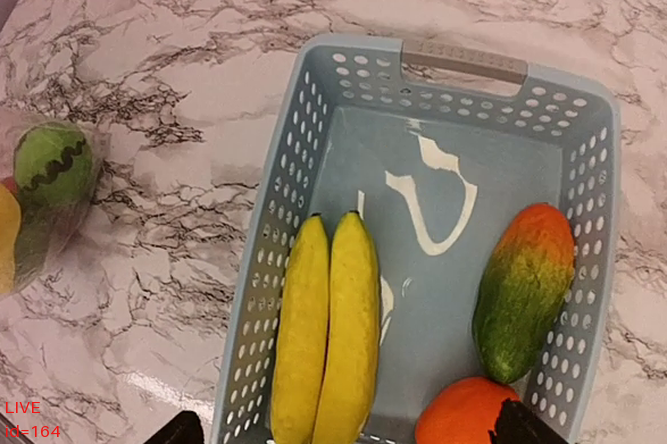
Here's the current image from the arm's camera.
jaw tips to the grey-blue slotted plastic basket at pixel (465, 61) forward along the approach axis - 7.0 inches
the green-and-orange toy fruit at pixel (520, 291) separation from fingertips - 6.5 inches
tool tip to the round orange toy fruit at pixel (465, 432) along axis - 2.7 inches
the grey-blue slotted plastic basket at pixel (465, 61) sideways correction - right 3.0 inches
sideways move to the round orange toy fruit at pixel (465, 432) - right 2.8 inches
